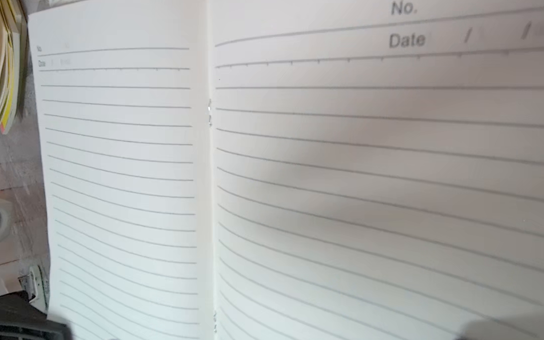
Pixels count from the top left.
**what depth is the spot at pixel (137, 65) at
[centimeters] No need to be exact.**
It's 17 centimeters away.

**what depth is the spot at pixel (117, 193) at
[centimeters] No need to be exact.**
It's 19 centimeters away.

**what depth is the spot at pixel (200, 220) at
[centimeters] No need to be exact.**
It's 17 centimeters away.

**what depth is the spot at pixel (268, 155) at
[centimeters] No need to be exact.**
It's 14 centimeters away.

